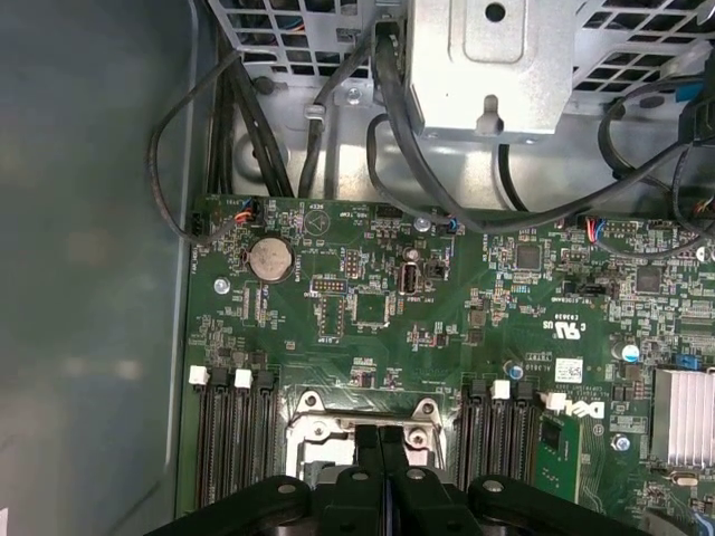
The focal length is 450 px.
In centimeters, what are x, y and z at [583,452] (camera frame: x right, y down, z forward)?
(11.0, 8.6, 21.1)

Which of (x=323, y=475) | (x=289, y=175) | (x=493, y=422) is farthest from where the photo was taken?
(x=289, y=175)

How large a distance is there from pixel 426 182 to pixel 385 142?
0.075m

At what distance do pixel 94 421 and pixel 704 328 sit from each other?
0.264 m

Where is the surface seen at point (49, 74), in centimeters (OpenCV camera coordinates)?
(-8.3, -5.4, 12.0)

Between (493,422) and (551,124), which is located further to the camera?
(493,422)

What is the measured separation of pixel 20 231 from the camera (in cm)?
11.3

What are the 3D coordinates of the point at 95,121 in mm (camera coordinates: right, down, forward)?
(-83, -49, 140)

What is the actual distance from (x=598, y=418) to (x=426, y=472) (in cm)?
13.9

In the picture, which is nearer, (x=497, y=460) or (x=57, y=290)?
(x=57, y=290)

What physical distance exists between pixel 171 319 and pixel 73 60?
11.4cm

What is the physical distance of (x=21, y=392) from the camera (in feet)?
0.380

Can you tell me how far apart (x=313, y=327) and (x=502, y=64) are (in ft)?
0.448

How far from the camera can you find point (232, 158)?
23.0 centimetres

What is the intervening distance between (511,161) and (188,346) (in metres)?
0.186

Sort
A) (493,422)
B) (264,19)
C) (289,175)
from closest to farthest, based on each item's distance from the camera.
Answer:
(264,19) → (493,422) → (289,175)

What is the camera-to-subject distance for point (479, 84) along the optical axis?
131mm

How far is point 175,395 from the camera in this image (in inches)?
8.23

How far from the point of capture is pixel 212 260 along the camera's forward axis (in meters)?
0.215

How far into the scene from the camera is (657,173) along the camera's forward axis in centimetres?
21.2

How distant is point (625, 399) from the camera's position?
0.684 ft

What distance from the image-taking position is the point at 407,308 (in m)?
0.213
